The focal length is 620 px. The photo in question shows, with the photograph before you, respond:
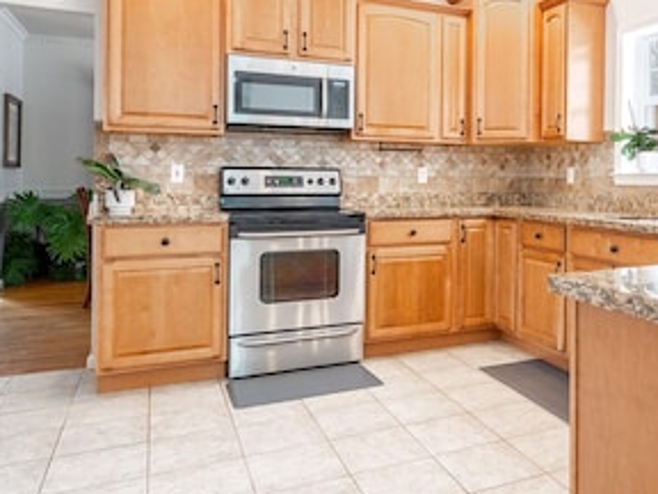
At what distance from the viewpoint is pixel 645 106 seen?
3456 millimetres

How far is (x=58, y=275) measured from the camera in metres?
7.26

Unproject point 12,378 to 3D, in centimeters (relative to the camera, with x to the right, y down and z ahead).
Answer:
(-160, 67, 381)

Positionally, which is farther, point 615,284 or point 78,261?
point 78,261

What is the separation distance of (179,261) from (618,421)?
8.87ft

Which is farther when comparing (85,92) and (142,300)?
(85,92)

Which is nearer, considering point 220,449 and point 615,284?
point 615,284

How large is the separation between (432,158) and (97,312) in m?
2.28

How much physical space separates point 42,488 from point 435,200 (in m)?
2.82

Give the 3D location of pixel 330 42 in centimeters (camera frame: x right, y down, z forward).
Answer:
(3, -122, 367)

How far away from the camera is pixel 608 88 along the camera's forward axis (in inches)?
142

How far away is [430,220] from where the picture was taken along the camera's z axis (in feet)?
12.4

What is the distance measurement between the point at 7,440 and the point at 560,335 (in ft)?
8.42

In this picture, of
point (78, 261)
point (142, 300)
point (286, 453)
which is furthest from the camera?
point (78, 261)

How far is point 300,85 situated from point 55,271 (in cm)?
455

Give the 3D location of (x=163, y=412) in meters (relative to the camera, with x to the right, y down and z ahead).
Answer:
(-0.71, 0.74, 3.15)

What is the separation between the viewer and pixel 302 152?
4.09m

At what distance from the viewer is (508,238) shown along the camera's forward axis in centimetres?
377

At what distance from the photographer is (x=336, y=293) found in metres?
3.64

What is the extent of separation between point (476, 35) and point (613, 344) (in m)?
3.26

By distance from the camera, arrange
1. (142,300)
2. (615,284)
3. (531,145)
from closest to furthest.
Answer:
1. (615,284)
2. (142,300)
3. (531,145)

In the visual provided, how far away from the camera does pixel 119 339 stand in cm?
341

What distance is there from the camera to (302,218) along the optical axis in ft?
11.7
